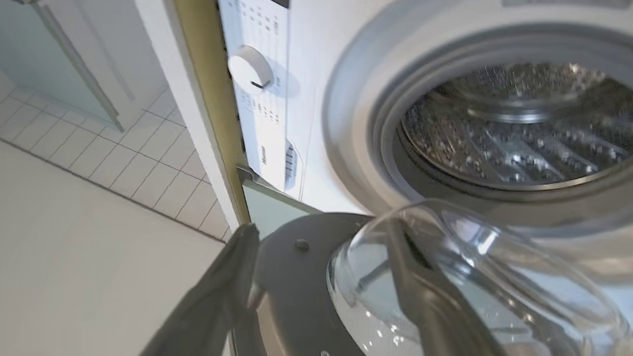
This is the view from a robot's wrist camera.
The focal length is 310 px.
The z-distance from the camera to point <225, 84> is 45 cm.
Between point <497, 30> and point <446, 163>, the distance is 25 cm.
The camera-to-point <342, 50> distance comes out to 31 cm.
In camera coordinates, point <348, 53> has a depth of 31 cm.
